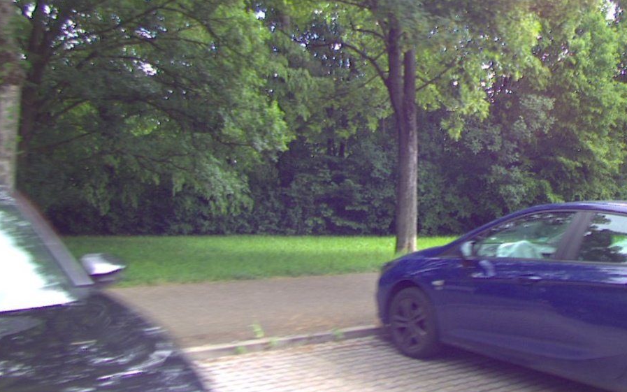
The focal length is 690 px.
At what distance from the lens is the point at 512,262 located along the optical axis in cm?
524

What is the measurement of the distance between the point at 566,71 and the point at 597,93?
155 centimetres

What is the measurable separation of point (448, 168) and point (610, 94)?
7562mm

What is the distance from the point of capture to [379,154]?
28.7 meters

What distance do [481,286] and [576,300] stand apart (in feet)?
3.00

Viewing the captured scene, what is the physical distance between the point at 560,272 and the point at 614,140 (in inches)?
1051

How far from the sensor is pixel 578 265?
15.6ft

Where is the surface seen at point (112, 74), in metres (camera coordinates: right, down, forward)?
(-4.86, -2.86, 17.74)

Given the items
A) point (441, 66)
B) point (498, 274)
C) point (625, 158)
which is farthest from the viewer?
point (625, 158)

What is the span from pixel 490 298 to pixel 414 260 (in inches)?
41.2

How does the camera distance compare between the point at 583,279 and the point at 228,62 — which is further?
the point at 228,62

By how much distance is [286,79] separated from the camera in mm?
25265

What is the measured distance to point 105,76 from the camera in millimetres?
18190

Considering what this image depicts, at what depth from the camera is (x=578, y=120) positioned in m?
28.1

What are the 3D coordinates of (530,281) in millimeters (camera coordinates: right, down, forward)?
(1627, 611, 5021)

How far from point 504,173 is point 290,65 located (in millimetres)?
10381

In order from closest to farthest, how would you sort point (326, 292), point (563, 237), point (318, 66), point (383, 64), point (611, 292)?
point (611, 292) → point (563, 237) → point (326, 292) → point (383, 64) → point (318, 66)

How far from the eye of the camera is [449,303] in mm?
5738

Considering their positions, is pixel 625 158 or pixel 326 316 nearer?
pixel 326 316

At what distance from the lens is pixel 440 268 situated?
5.87 meters

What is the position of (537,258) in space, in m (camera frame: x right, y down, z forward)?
(1.69, 0.45, 5.06)

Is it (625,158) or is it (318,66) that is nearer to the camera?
(318,66)

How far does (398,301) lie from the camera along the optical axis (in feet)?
20.7
